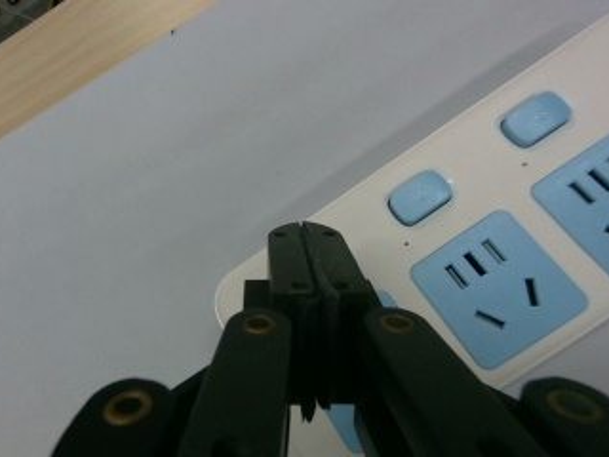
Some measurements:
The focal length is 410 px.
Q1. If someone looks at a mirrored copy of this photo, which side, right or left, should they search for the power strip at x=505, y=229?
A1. Left.

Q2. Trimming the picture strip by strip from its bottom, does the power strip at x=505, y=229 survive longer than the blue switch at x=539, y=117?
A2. No.

